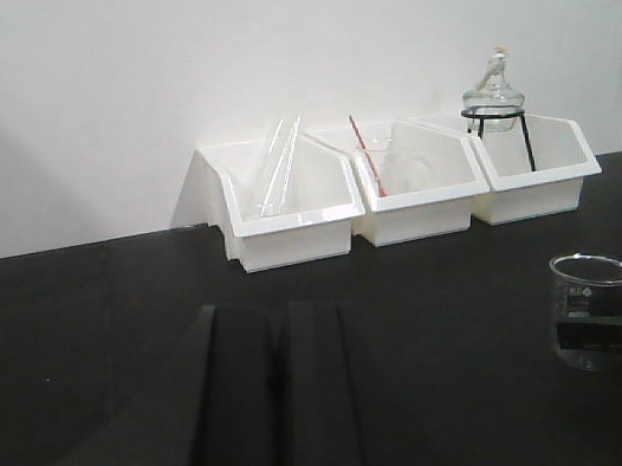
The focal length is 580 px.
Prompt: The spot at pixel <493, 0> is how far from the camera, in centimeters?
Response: 88.6

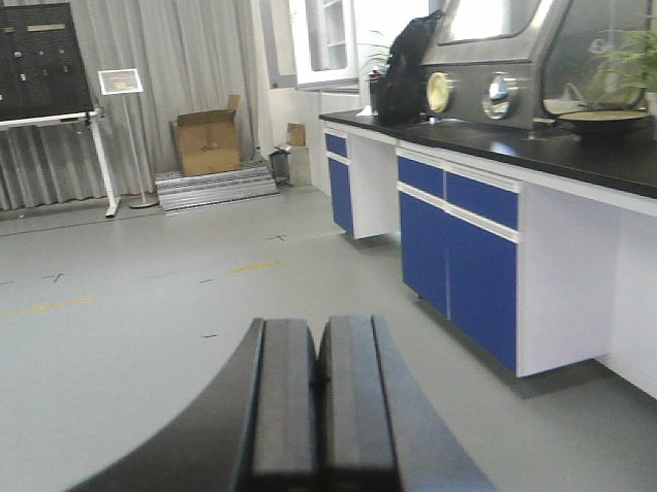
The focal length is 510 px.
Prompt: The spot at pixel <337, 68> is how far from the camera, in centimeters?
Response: 297.4

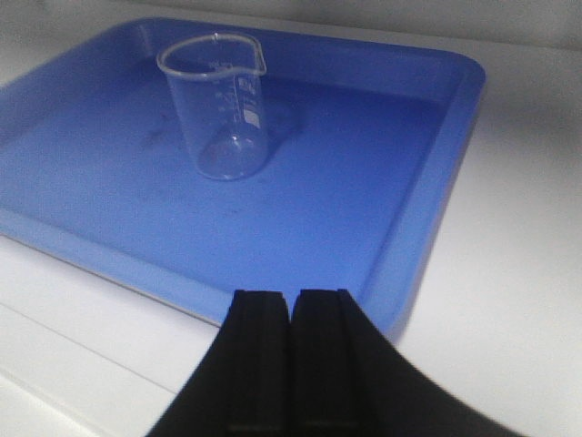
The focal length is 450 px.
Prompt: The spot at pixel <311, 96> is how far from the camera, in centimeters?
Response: 36.4

